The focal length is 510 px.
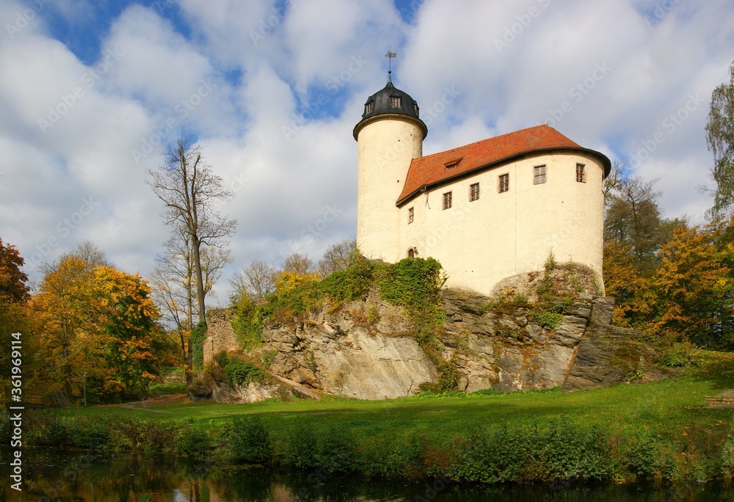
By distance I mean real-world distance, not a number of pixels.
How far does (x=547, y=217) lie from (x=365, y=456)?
13.5 metres

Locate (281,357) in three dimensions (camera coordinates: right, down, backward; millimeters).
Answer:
(-4267, 5293, -25578)

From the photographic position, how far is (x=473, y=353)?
21031 mm

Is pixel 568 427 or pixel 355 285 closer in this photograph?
pixel 568 427

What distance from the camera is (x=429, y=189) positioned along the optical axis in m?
25.5

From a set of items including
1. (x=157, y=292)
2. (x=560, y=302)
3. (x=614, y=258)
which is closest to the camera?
(x=560, y=302)

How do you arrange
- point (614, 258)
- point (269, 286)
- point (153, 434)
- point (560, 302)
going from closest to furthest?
point (153, 434), point (560, 302), point (614, 258), point (269, 286)

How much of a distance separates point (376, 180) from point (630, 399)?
17.6m

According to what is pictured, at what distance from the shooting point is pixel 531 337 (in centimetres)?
2005

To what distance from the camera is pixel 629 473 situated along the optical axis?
11.0 metres

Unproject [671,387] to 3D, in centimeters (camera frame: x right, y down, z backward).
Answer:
(953, 425, -1602)

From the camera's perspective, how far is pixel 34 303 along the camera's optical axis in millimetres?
26703

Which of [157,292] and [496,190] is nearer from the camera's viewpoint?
[496,190]

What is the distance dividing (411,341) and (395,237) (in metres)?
7.41

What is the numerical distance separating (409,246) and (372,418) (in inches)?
521

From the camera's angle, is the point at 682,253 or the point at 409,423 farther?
the point at 682,253

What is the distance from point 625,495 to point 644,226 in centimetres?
2429

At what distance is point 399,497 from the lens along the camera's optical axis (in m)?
10.8

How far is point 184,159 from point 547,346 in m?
22.2

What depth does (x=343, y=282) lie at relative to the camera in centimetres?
2459

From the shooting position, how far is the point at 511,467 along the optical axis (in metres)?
11.1

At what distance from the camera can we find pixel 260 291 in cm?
5300

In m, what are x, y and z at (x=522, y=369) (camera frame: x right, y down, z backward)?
(6.02, 4.57, -19.78)
